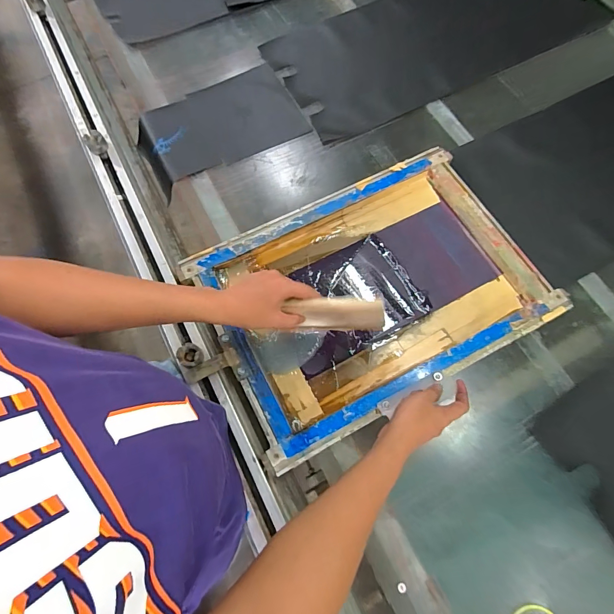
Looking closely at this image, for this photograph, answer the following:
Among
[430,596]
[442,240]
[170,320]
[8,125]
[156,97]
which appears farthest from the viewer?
[8,125]

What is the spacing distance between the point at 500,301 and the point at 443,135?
0.389 m

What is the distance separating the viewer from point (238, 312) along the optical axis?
0.453m

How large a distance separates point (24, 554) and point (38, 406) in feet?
0.279

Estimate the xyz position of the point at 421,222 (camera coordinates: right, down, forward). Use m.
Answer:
(0.224, -0.165, 0.701)

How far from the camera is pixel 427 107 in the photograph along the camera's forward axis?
2.593 feet

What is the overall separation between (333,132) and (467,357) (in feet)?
1.756

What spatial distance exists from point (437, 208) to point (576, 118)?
0.379 metres

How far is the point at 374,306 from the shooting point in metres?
0.478

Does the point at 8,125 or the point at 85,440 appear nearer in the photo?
the point at 85,440

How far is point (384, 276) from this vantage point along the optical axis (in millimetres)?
661

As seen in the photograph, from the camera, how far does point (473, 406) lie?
0.586m

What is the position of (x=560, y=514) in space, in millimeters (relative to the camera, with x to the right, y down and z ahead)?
(366, 300, 522)

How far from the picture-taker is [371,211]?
70.7 centimetres

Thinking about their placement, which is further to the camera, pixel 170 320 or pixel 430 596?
pixel 430 596

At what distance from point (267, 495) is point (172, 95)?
0.840 meters

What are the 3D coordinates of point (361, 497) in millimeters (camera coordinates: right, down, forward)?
(54, 190, 360)

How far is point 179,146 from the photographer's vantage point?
0.774 metres

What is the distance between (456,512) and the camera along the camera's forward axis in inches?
20.99

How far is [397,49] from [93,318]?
0.858m

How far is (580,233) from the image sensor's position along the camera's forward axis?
683mm

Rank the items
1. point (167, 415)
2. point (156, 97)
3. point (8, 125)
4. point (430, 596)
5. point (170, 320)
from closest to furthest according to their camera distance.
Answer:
1. point (167, 415)
2. point (170, 320)
3. point (430, 596)
4. point (156, 97)
5. point (8, 125)

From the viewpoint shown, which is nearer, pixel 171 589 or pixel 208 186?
pixel 171 589
